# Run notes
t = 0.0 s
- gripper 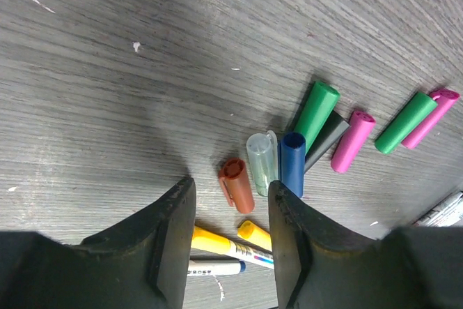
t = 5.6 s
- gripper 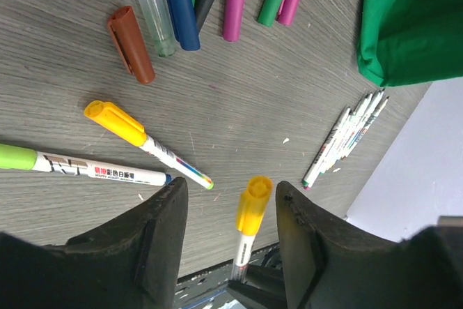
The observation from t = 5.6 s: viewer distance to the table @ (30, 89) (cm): 14
